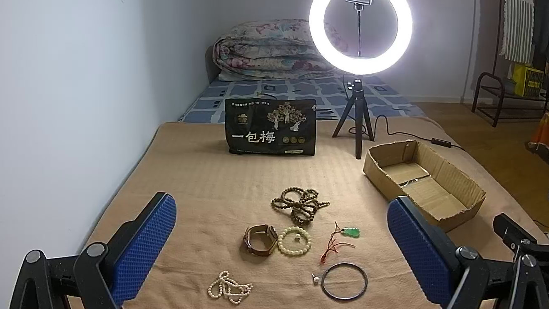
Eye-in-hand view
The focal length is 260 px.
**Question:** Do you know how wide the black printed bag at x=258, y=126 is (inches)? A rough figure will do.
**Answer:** around 6 in

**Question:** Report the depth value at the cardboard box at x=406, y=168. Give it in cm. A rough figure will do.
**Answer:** around 59 cm

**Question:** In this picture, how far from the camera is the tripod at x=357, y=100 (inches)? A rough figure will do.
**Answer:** around 26 in

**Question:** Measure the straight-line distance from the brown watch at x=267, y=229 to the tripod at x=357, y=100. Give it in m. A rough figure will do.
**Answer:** around 0.42 m

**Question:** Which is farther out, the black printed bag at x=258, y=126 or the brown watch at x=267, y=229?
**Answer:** the black printed bag

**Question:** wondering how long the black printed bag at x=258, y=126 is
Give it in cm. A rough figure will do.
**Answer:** around 24 cm

